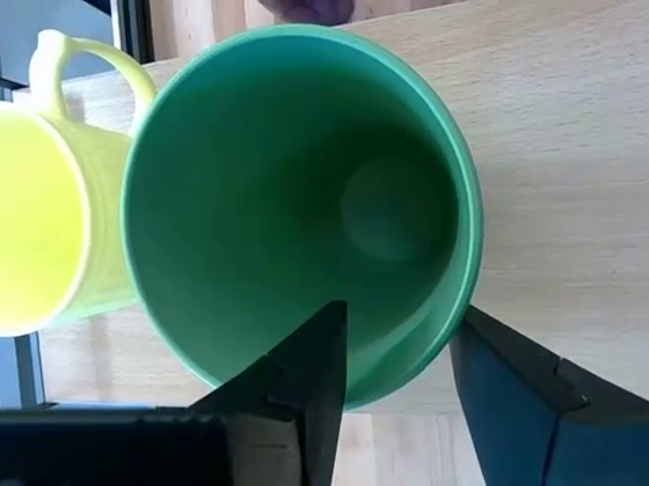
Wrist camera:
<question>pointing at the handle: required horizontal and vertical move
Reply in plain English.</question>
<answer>13.0cm to the left and 7.1cm up, then it's aligned.</answer>
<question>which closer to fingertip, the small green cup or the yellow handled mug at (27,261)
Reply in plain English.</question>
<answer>The small green cup.</answer>
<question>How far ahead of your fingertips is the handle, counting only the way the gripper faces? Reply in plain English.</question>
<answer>Close to 9.0cm.</answer>
